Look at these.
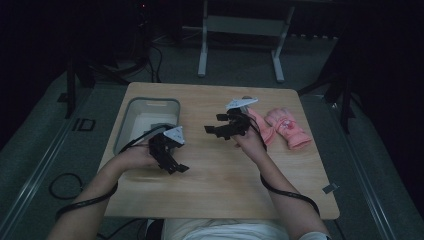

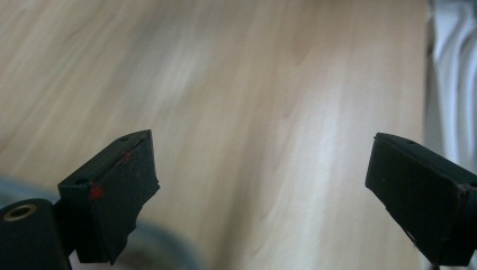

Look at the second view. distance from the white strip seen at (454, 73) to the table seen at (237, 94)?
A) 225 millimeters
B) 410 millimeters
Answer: A
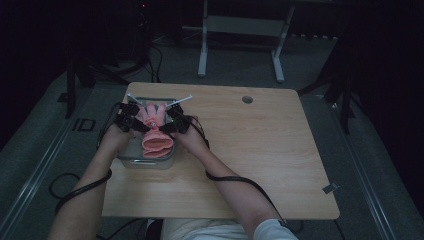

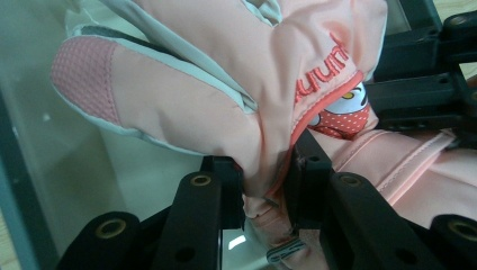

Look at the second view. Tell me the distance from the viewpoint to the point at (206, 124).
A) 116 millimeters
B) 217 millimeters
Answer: B
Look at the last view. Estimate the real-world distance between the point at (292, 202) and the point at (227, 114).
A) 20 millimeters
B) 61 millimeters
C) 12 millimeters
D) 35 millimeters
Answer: D
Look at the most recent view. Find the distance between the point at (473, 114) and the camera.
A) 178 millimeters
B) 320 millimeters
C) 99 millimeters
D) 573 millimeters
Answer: C
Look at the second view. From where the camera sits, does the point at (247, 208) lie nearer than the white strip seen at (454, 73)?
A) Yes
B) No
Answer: A
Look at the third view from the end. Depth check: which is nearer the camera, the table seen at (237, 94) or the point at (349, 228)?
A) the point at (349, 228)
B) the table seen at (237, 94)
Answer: A
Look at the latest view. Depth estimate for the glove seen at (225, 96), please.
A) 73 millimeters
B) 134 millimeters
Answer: A
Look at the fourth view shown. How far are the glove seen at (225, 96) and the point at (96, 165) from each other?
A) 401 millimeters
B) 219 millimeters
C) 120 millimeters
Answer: C
